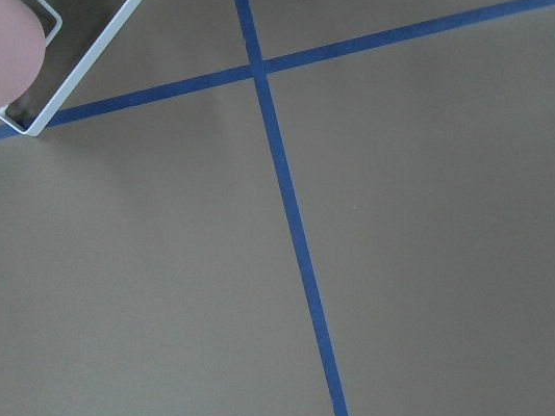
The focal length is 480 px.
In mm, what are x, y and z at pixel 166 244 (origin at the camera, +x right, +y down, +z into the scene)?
(-83, 28, 363)

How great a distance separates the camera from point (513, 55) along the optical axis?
0.35 m

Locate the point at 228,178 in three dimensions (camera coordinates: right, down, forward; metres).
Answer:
(-0.036, -0.022, 0.361)

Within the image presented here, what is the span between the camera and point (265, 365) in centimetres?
36.3

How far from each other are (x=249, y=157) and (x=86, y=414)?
23.0cm

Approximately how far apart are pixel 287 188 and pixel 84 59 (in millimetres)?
173

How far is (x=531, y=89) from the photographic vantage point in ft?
1.16

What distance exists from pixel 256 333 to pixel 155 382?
0.279ft

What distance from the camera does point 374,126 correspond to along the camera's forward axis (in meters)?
0.36

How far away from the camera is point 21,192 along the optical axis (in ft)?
1.20

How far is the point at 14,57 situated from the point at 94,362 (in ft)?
0.72

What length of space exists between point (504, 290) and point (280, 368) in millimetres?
179

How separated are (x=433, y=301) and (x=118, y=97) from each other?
279 mm

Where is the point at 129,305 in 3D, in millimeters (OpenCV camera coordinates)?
(-111, 73, 364)

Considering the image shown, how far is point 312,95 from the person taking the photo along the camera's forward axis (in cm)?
35.8

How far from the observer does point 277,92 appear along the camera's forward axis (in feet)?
1.18

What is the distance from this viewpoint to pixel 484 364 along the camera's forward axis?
0.36 metres

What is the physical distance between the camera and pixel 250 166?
0.36 metres
